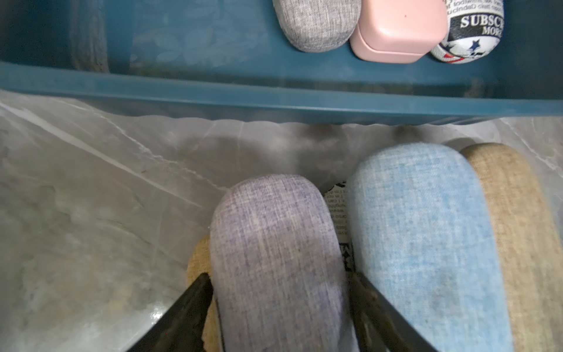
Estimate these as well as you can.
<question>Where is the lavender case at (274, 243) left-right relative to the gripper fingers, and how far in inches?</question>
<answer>0.1 inches left</answer>
